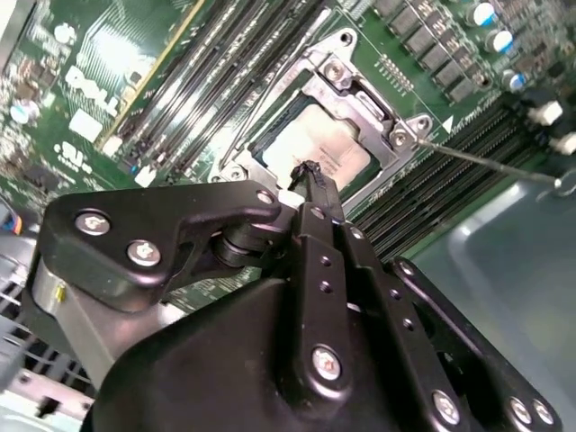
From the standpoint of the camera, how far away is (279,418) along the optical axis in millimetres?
58

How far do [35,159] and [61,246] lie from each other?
0.157 m

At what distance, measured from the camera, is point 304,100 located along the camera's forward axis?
168mm

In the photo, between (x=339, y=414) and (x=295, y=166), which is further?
(x=295, y=166)

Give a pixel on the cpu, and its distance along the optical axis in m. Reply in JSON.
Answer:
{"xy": [326, 144], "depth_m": 0.175}

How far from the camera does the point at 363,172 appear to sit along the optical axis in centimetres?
18.5

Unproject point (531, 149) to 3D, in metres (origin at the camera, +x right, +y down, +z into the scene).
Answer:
(0.124, -0.032, 0.179)

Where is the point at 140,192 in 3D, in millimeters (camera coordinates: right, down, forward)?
(-36, -5, 87)

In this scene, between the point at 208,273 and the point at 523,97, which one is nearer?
the point at 208,273

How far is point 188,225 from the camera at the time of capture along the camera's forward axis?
87mm

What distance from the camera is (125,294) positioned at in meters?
0.067

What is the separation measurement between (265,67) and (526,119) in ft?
0.399

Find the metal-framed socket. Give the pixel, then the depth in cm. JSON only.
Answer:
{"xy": [396, 136], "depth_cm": 17.4}

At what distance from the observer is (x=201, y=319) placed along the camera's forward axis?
0.069m

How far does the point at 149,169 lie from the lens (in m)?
0.174

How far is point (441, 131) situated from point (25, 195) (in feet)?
0.750

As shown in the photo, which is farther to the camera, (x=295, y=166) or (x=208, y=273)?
(x=295, y=166)

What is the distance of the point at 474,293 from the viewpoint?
0.174 metres

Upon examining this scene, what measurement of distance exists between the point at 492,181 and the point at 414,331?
140 millimetres
